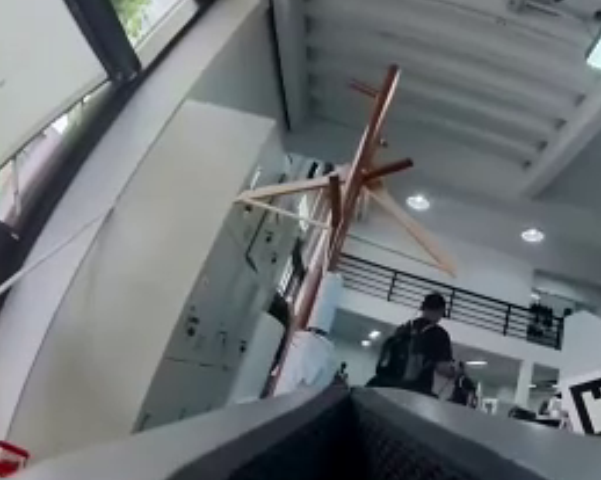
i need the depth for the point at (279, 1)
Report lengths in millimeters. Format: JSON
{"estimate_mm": 1690}
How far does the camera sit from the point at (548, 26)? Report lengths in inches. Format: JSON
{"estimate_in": 52.9}
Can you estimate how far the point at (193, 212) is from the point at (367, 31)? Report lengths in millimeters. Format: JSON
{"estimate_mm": 1579}
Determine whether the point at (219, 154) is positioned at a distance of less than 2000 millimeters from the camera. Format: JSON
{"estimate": true}
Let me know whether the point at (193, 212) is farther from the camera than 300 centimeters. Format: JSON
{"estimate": false}
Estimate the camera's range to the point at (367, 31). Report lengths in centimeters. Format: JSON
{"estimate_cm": 189.5}
